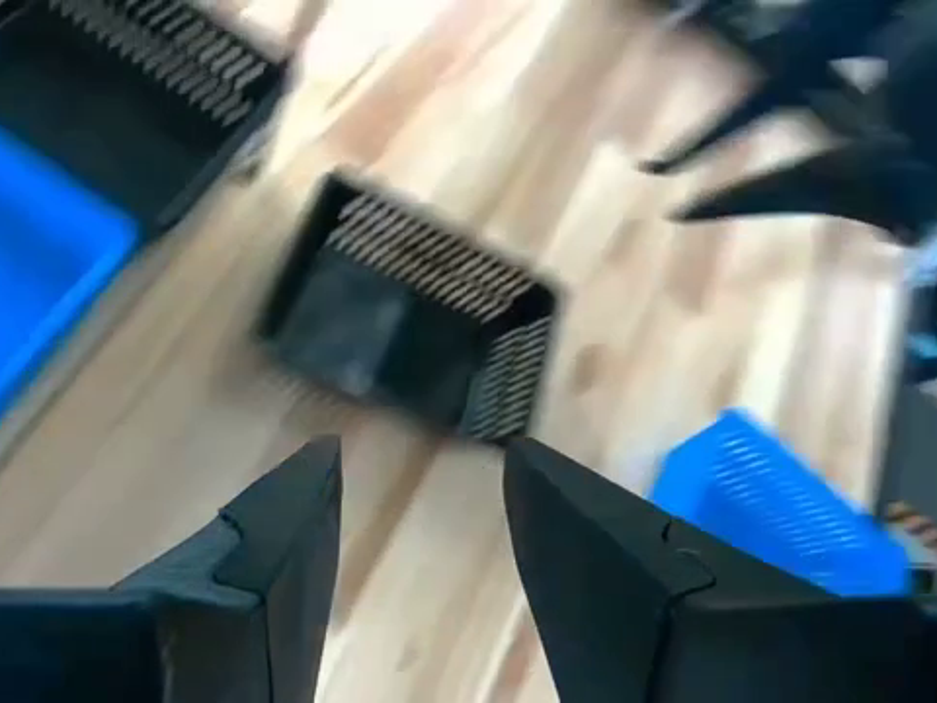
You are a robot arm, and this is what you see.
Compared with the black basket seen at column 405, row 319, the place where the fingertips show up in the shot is lower.
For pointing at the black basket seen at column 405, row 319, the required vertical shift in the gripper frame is down.
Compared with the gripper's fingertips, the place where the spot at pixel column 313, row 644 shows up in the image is lower.
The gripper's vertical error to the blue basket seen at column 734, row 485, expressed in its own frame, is 6.7 inches down.
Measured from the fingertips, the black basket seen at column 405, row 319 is 11.5 inches away.
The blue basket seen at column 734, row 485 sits 16.7 inches from the camera.
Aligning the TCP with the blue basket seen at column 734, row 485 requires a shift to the right.
